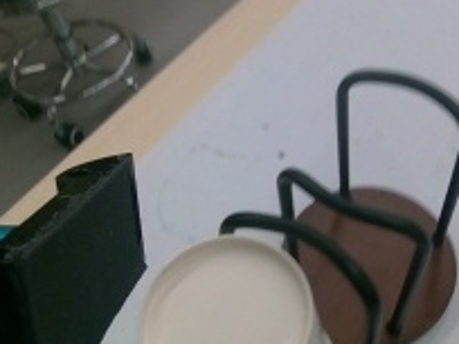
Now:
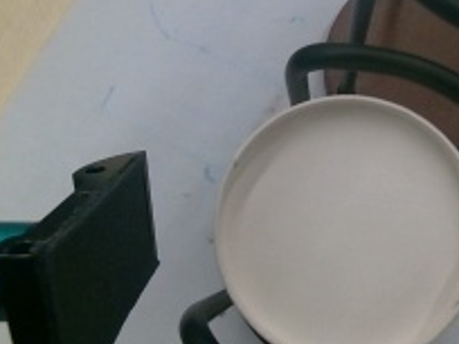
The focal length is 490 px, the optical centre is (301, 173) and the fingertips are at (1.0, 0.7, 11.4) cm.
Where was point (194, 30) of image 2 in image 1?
[186, 225]
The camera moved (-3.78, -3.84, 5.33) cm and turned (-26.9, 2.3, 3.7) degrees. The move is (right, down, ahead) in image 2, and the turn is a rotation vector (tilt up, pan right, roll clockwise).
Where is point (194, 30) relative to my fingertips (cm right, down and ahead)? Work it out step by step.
In image 1: (186, 225)
Lens distortion: small
With the camera's turn undone = (186, 225) rotated by (26.9, -2.3, -3.7) degrees = (153, -5)
Shift in x = 153 - 194 = -41 px
Pixels from centre = 153 - 301 = -148 px
Depth = (focal length * move right - pixels from centre * move ahead) / shift = (490 * (-3.78) - (-148) * 5.33) / (-41) = (-1852.2 - (-788.84)) / (-41) = -1063.36 / (-41) = 25.9 cm
Right of the camera = (x - centre x) * depth / focal length = (194 - 301) * 25.9 / 490 = -5.7 cm
Down from the camera = (y - centre y) * depth / focal length = (30 - 173) * 25.9 / 490 = -7.6 cm
From the fingertips = (right, down, depth) - fingertips = (-5.7, -7.6, 25.9) - (1.0, 0.7, 11.4) = (-6.7, -8.3, 14.5) cm
Between the fingers? no
